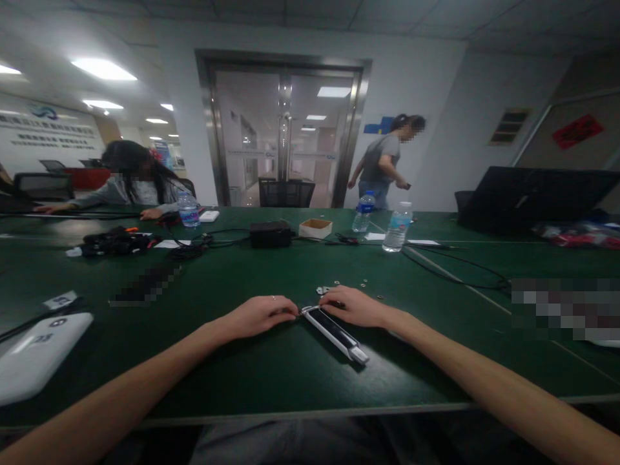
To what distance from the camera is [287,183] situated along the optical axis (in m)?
2.817

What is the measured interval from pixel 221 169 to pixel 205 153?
12.18 inches

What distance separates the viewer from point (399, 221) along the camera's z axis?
0.686 metres

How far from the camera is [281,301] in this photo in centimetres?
34.8

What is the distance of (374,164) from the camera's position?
6.110 feet

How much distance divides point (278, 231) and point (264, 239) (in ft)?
0.193

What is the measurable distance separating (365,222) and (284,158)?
222.5cm

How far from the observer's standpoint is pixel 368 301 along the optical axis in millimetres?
354

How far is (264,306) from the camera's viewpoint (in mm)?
329

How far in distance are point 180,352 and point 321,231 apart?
62.5 cm

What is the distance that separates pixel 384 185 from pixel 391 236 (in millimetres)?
1360

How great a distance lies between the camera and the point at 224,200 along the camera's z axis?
9.680ft

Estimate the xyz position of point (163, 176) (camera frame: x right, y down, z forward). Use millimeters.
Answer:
(-905, -463, 1200)

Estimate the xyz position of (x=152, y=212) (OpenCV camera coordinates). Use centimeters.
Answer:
(-75.5, -12.7, 91.9)

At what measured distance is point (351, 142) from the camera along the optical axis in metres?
2.739

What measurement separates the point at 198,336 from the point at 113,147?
1318 mm

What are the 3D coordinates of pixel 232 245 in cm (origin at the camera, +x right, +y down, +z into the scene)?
(-26.7, 5.7, 68.2)

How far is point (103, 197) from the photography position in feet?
3.890
